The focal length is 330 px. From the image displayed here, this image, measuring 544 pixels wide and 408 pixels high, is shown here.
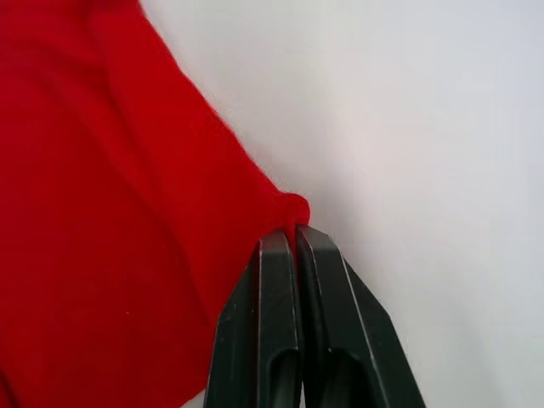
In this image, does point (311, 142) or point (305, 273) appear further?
point (311, 142)

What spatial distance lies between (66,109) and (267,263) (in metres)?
0.140

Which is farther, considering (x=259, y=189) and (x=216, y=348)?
(x=259, y=189)

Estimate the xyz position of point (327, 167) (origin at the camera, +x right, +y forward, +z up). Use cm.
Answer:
(2.1, 12.8, 1.3)

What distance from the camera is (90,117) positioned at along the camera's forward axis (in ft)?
0.489

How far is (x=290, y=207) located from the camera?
0.372ft

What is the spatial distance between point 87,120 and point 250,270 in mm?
122

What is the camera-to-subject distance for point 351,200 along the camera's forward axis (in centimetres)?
12.4

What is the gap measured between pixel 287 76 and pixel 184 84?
4.4 cm

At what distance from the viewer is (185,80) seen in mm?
144

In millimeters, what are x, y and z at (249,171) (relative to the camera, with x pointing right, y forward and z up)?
(-9, 124, 11)

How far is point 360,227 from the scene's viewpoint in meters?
0.121

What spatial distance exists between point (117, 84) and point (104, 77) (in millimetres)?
12

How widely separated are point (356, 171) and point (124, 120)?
3.95 inches

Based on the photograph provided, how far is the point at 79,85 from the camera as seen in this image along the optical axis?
0.503 ft

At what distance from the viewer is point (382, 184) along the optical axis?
125mm

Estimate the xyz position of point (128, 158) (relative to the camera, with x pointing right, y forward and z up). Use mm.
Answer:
(-60, 139, 18)

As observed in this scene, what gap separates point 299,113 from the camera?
5.35 inches

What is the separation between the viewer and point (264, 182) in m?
0.124
